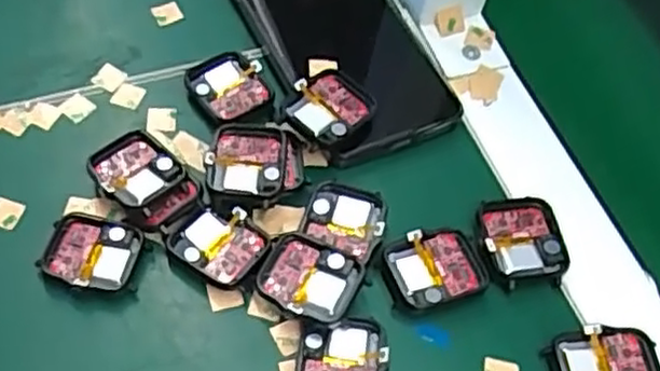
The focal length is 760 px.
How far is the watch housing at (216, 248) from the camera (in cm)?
35.8
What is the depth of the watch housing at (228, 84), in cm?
40.4
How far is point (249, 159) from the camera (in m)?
0.367
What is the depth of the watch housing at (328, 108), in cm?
38.6
